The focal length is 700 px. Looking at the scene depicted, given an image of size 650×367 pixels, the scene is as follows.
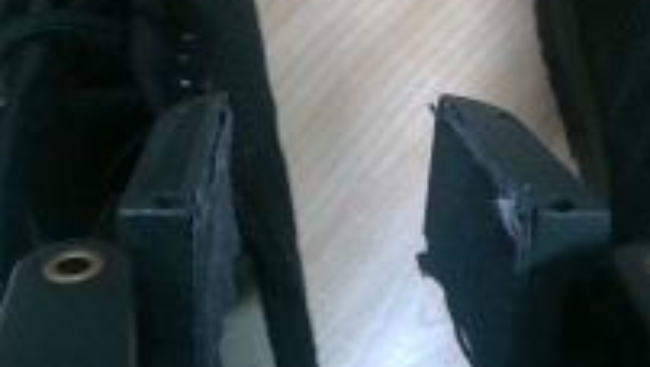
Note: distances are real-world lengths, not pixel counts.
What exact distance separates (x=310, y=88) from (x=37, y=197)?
0.131 m

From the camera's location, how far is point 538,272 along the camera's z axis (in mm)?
80

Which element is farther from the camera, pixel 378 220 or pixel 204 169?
pixel 378 220

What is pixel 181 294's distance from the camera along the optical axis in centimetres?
7.9

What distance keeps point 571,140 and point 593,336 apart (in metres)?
0.178

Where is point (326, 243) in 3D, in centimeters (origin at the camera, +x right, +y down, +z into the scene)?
(0.0, 1.9, 23.5)

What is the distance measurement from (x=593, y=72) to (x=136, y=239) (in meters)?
0.185

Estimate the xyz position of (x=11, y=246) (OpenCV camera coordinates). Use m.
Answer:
(-0.055, 0.011, 0.118)

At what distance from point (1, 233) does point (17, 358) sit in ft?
0.222

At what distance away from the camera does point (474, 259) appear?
3.66 inches

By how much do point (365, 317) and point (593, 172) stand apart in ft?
0.280

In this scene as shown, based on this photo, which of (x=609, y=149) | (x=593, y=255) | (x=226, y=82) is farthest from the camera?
(x=609, y=149)

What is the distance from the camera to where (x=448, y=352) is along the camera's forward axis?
0.235m

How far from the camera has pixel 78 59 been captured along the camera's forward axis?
13.2 centimetres

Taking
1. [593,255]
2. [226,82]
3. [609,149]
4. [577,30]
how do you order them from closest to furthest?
[593,255] < [226,82] < [609,149] < [577,30]

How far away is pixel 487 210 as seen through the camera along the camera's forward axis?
0.291 feet

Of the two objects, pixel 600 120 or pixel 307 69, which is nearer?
pixel 600 120

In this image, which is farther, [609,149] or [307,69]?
[307,69]

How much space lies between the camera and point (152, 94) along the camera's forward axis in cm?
10.0

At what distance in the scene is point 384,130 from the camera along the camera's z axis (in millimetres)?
244

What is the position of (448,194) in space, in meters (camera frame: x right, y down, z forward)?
(0.017, 0.001, 0.101)

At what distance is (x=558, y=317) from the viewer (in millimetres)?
82
